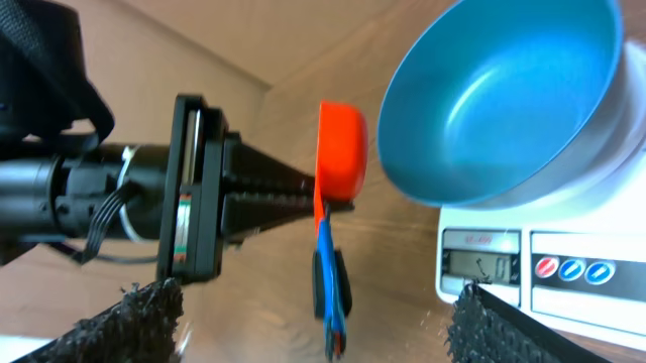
What forward advance puts the fingertips level with the blue bowl @ column 506, row 72?
A: 298 mm
B: 212 mm
B
what's the forward distance to the white scale @ column 557, row 247 from the fingertips along the gripper's pointing direction
A: 65 mm
B: 110 mm
C: 187 mm
D: 317 mm
B
Determine the lateral and vertical displacement of the end effector required to align it with the blue bowl @ column 506, row 72 in the gripper's frame.
A: right 153 mm and down 41 mm
B: right 153 mm and up 41 mm
C: left 153 mm and up 41 mm
D: left 153 mm and down 41 mm
B
Is the target, the orange scoop @ column 341, row 150, left or right of where the fingers are?
A: right
B: left
A
You're trying to reach the white scale @ column 557, row 247. Move left or right?
A: left
B: right
B
Say the depth of the orange scoop @ column 341, row 150.
A: 69 mm
B: 111 mm
C: 289 mm
D: 179 mm
D
